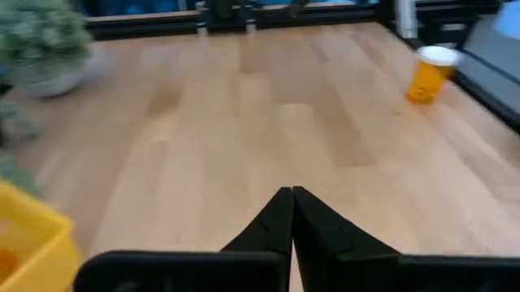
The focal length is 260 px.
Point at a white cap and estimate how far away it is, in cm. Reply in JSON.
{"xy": [439, 56], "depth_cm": 33.3}
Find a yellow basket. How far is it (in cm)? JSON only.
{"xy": [35, 228], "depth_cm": 21.1}
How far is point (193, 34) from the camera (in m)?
0.581
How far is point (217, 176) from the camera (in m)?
0.282
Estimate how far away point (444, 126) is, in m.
0.332
